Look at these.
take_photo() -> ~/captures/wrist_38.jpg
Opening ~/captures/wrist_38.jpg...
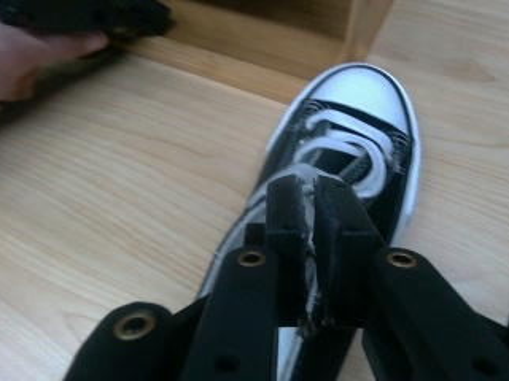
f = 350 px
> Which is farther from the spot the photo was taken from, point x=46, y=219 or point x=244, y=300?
point x=46, y=219
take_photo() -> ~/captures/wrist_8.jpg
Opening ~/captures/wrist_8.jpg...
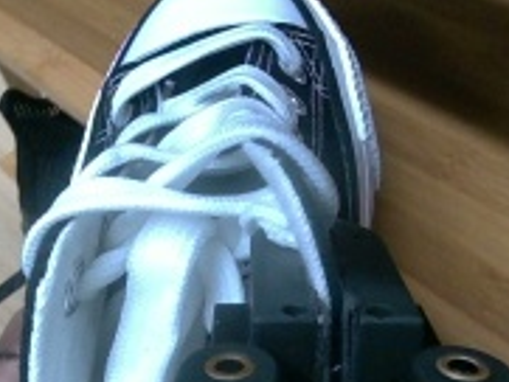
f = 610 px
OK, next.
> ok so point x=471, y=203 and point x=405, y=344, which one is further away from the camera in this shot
point x=471, y=203
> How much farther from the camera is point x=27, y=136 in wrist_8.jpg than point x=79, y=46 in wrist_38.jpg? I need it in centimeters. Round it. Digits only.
11
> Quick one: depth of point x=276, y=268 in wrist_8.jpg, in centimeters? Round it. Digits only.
10
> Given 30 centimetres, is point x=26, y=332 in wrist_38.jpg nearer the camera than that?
yep
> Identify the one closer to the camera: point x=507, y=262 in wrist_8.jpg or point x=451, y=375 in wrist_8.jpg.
point x=451, y=375 in wrist_8.jpg
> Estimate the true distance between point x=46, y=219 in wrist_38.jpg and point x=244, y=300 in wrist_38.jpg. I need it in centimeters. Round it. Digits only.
22
